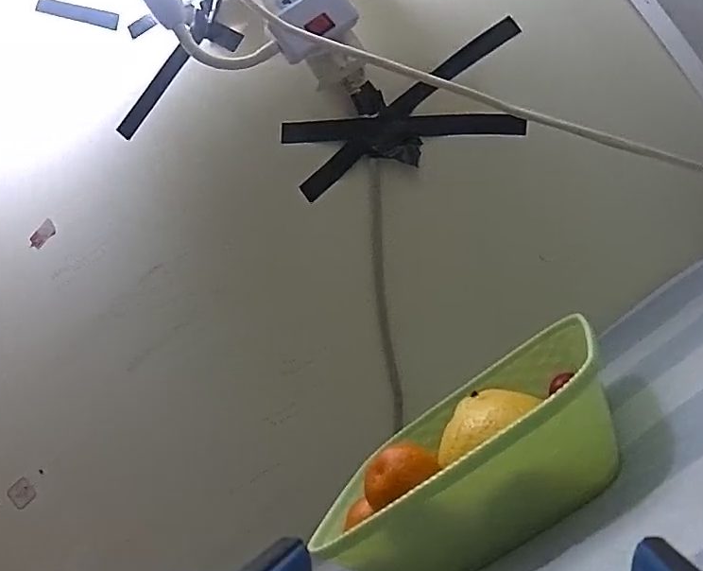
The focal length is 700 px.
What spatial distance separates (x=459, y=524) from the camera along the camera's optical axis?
305mm

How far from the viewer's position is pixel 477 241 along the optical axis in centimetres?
60.8

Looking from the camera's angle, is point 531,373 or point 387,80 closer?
point 531,373

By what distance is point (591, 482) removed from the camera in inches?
11.72

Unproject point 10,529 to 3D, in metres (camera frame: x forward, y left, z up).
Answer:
(0.670, 0.381, -0.246)

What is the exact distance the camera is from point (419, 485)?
31.1 centimetres

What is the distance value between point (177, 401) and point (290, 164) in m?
0.240

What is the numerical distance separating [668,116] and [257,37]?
1.254 feet

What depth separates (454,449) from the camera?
1.036ft

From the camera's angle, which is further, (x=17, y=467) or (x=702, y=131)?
(x=17, y=467)

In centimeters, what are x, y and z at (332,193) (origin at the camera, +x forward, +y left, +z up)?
(62.1, 1.8, 8.2)

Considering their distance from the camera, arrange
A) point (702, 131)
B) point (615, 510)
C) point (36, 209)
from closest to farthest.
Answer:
point (615, 510), point (702, 131), point (36, 209)

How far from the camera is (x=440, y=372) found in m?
0.614

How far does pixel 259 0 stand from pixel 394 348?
0.324 m

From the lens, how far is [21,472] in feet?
2.186

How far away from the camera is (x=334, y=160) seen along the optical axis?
0.618 metres

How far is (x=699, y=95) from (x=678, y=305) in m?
0.227

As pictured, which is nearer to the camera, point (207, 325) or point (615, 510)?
point (615, 510)

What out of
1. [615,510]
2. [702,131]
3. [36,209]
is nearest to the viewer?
[615,510]

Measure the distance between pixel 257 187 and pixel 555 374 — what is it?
0.323m

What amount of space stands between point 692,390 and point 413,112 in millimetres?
370

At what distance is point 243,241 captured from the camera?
63.1 centimetres

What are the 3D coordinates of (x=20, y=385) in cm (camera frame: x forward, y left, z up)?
(66.3, 34.4, -9.0)
